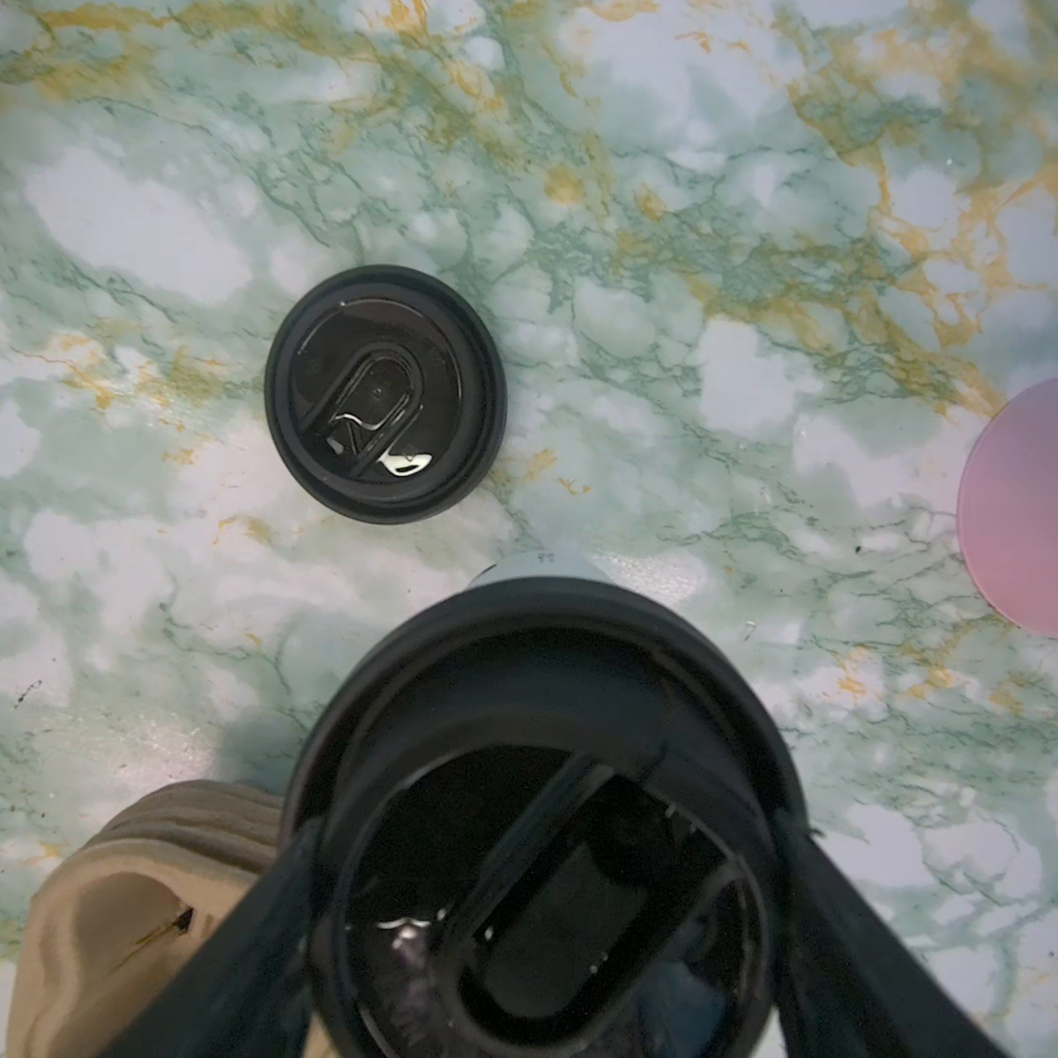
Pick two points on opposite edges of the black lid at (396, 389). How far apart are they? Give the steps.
Physical span ~ 8.3 cm
Endpoints: (276, 444), (493, 345)
Span in the image = sqrt((493 - 276)**2 + (444 - 345)**2) = 239 px
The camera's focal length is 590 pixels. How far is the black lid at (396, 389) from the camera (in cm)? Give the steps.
Distance = focal length * physical span / span in the image = 590 * 8.3 / 239 = 20.5 cm
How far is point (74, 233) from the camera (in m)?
0.223
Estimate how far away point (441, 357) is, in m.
0.208
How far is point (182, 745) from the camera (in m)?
0.239
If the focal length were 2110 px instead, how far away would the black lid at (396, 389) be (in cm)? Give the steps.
Distance = focal length * physical span / span in the image = 2110 * 8.3 / 239 = 73.3 cm
